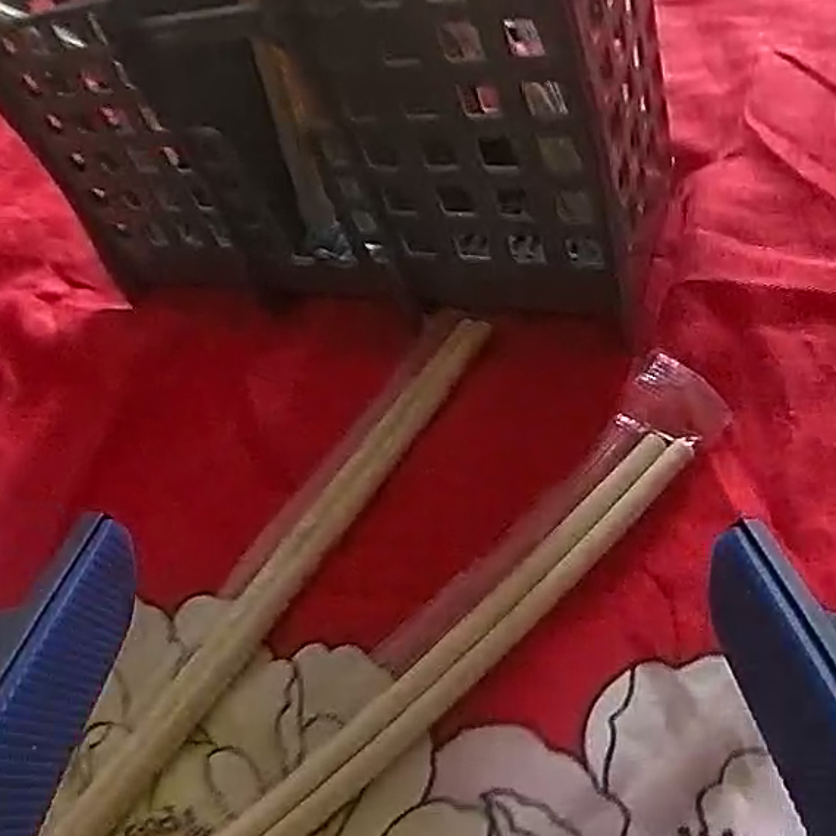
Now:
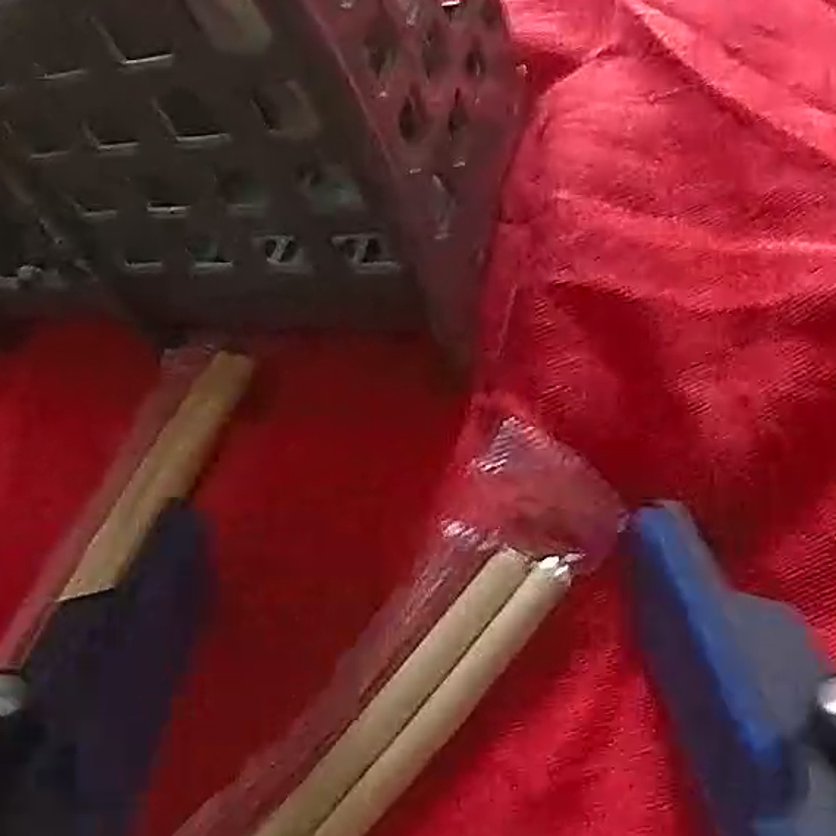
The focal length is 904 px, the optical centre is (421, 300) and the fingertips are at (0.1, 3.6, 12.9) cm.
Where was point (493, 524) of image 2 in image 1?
[646, 417]
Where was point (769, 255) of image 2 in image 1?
[827, 269]
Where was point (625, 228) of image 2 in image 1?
[737, 249]
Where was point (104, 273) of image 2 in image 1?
[391, 255]
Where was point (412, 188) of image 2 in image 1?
[621, 215]
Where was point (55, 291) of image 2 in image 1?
[343, 267]
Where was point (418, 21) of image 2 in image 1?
[631, 115]
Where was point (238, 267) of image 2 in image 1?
[493, 258]
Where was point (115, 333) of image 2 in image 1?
[379, 303]
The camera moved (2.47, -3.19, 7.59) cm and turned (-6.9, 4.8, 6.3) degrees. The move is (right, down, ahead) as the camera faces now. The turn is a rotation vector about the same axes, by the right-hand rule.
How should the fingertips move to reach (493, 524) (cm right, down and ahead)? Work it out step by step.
Same point in image 1: (646, 417)
Lens distortion: small
Without the rotation = (646, 417) rotated by (6.9, -4.8, -6.3) degrees = (571, 286)
Disparity in y = 286 − 524 = -238 px
Pixels from centre = 286 − 300 = -14 px
Depth = (focal length × move down − pixels from centre × move ahead) ÷ disparity = (904 × (-3.19) − (-14) × 7.59) ÷ (-238) = (-2883.76 − (-106.26)) ÷ (-238) = -2777.5 ÷ (-238) = 11.7 cm
Right of the camera = (x − centre x) × depth ÷ focal length = (493 − 421) × 11.7 ÷ 904 = 0.9 cm
Down from the camera = (y − centre y) × depth ÷ focal length = (524 − 300) × 11.7 ÷ 904 = 2.9 cm
From the fingertips = (right, down, depth) − fingertips = (0.9, 2.9, 11.7) − (0.1, 3.6, 12.9) = (0.8, -0.7, -1.2) cm
If I closed now, would that point be between the fingertips? maybe
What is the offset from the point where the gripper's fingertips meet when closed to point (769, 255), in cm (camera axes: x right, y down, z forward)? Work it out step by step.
Same point in image 1: (827, 269)
Lens distortion: large, but it has little effect on this depth
Without the rotation = (827, 269) rotated by (6.9, -4.8, -6.3) degrees = (733, 122)
Disparity in y = 122 − 255 = -133 px
Pixels from centre = 122 − 300 = -178 px
Depth = (focal length × move down − pixels from centre × move ahead) ÷ disparity = (904 × (-3.19) − (-178) × 7.59) ÷ (-133) = (-2883.76 − (-1351.02)) ÷ (-133) = -1532.74 ÷ (-133) = 11.5 cm
Right of the camera ≈ 4.7 cm
Down from the camera ≈ -0.6 cm
From the fingertips = (right, down, depth) − fingertips = (4.7, -0.6, 11.5) − (0.1, 3.6, 12.9) = (4.6, -4.2, -1.4) cm
If I closed now, would that point be between the fingertips? no
